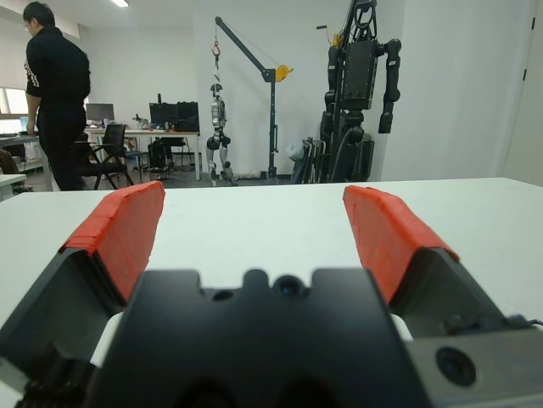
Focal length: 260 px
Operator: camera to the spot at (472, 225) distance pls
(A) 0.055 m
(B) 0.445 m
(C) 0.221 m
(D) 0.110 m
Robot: B
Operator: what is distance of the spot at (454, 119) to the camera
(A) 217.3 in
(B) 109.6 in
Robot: B
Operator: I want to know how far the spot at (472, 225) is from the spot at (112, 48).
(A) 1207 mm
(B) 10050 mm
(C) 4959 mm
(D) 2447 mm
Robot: C
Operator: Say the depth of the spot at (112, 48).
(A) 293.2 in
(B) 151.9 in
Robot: B
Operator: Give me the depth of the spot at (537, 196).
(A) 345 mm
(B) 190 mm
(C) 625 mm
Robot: C
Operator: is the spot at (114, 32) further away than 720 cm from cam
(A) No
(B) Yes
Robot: A
